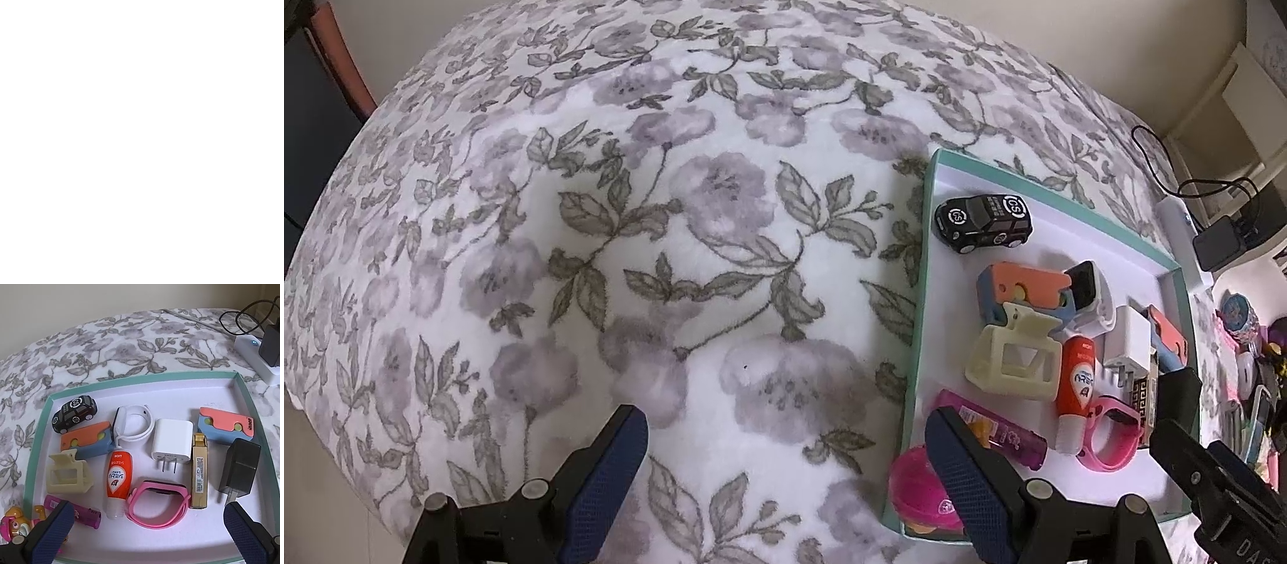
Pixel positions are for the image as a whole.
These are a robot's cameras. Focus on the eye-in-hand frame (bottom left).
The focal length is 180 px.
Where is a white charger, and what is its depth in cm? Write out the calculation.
Pixel: (172, 442)
Edges: (170, 462), (174, 419)
Span in the image = √((174 − 170)² + (462 − 419)²) = 43 px
True span ≈ 4.8 cm
Depth = focal length × true span ÷ span in the image = 180 × 4.8 ÷ 43 = 20.1 cm
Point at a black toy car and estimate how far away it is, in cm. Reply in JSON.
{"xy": [74, 413], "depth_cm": 23.2}
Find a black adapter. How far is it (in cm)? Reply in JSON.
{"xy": [240, 468], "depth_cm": 15.5}
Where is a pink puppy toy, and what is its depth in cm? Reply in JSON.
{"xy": [14, 525], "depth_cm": 14.0}
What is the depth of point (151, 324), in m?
0.350
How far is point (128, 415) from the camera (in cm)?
24.4
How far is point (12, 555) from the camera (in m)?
0.050
